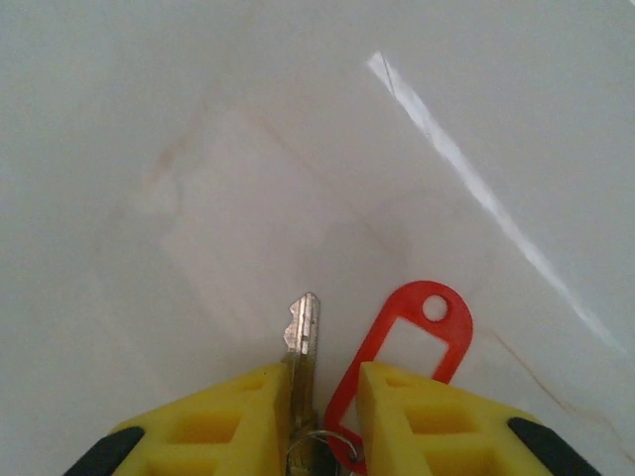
Measure how far pixel (x=483, y=396) and pixel (x=137, y=53) are from each other.
(A) 7.0 inches
(B) 9.9 inches
(C) 4.9 inches
C
Distance of pixel (x=167, y=198) from the lens?
(A) 4.0 inches
(B) 17.0 inches
(C) 35.2 inches
(D) 8.2 inches
A
Say the depth of pixel (x=483, y=396).
(A) 2.3 inches
(B) 3.7 inches
B
Tell me the distance from the camera to pixel (x=50, y=62).
(A) 8.0 inches
(B) 4.2 inches
B
How much distance separates the camera from pixel (x=137, y=53)?
(A) 0.9 inches
(B) 1.9 inches
(C) 4.1 inches
C
What is the distance between the camera and pixel (x=381, y=320)?
(A) 6.2 inches
(B) 3.8 inches
B
how far away is pixel (x=132, y=62) from the camera in this shot
(A) 7.4 inches
(B) 23.9 inches
(C) 4.1 inches
(D) 13.3 inches
C
